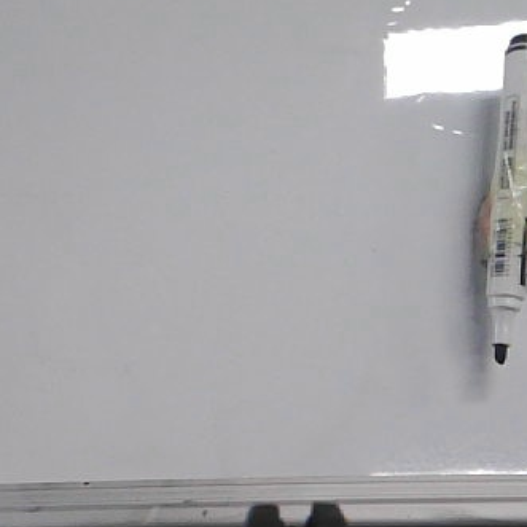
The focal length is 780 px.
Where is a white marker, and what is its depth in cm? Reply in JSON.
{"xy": [513, 185], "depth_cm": 31.4}
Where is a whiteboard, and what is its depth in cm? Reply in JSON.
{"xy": [121, 234], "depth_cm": 33.7}
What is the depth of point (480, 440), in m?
0.318
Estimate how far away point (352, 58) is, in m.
0.352
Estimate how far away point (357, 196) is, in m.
0.339
